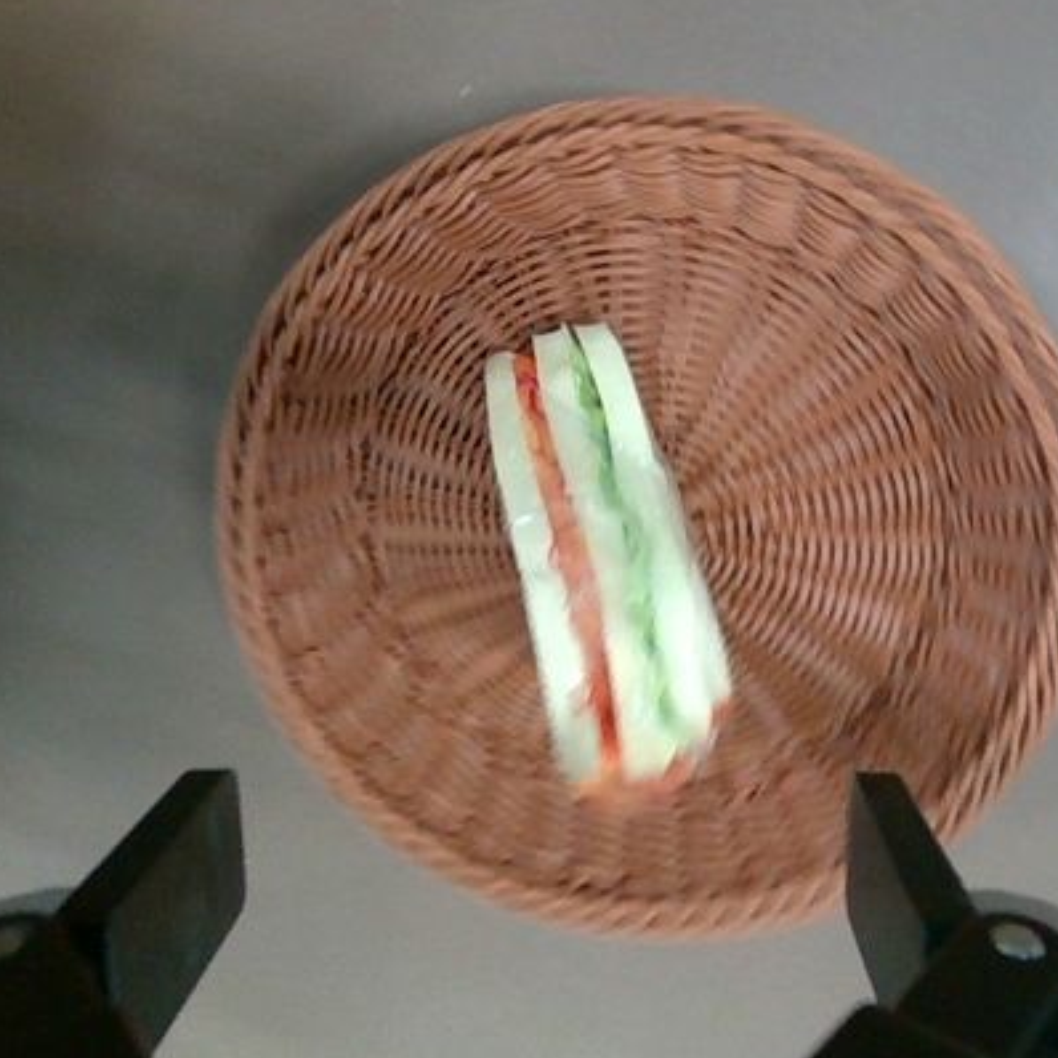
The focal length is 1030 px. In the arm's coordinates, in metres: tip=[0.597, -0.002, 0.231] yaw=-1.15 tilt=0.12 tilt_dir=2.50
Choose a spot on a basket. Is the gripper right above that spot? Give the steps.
Basket: at (862, 394)
Going straight down, the gripper lands at: (637, 518)
Offset right in the picture: about 0.074 m
Offset up in the picture: about 0.027 m
Picture right, in the arm's axes = (cos(yaw), sin(yaw)) = (cos(-1.15), sin(-1.15)) = (0.408, -0.913)
Picture up, in the arm's axes = (-sin(yaw), cos(yaw)) = (0.913, 0.408)
Move = offset right * picture right + offset up * picture up = 0.074 * (0.408, -0.913) + 0.027 * (0.913, 0.408) = (0.055, -0.057) m
Target = tip + move = (0.597, -0.002) + (0.055, -0.057) = (0.652, -0.059) m
Length of the move = sqrt(0.055^2 + (-0.057)^2) = 0.079 m
Lined up (within 0.02 m)? 0.079 >= 0.02, so no
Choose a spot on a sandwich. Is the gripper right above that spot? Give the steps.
Sandwich: at (631, 655)
Going straight down, the gripper lands at: (637, 518)
Offset right in the picture: about 0.000 m
Offset up in the picture: about -0.032 m
Picture right, in the arm's axes = (cos(yaw), sin(yaw)) = (cos(-1.15), sin(-1.15)) = (0.408, -0.913)
Picture up, in the arm's axes = (-sin(yaw), cos(yaw)) = (0.913, 0.408)
Move = offset right * picture right + offset up * picture up = 0.000 * (0.408, -0.913) + (-0.032) * (0.913, 0.408) = (-0.029, -0.013) m
Target = tip + move = (0.597, -0.002) + (-0.029, -0.013) = (0.568, -0.015) m
Length of the move = sqrt((-0.029)^2 + (-0.013)^2) = 0.032 m
Lined up (within 0.02 m)? 0.032 >= 0.02, so no
